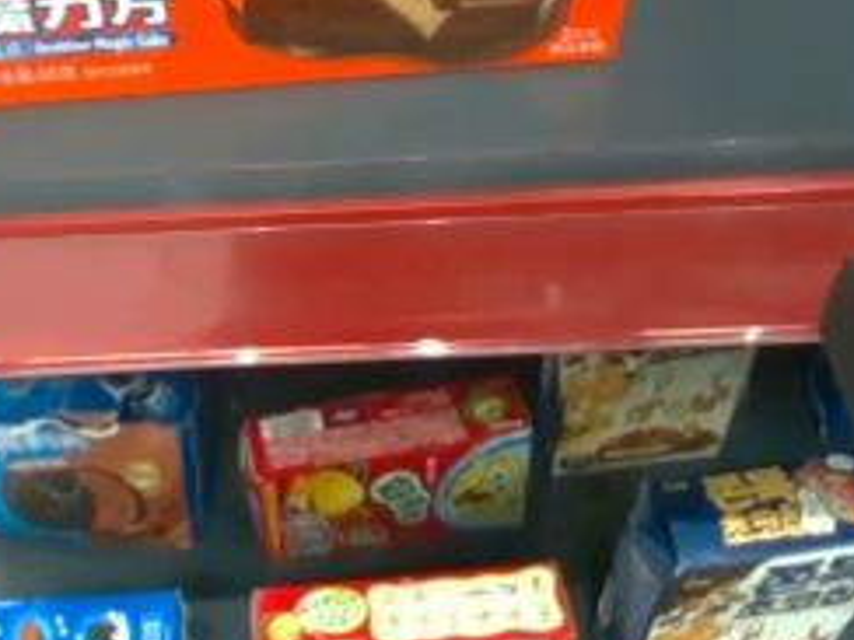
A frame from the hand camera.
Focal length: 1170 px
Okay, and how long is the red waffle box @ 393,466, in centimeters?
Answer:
My estimate is 13.9 cm.
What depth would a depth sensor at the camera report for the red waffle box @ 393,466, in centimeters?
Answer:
Roughly 57.9 cm.
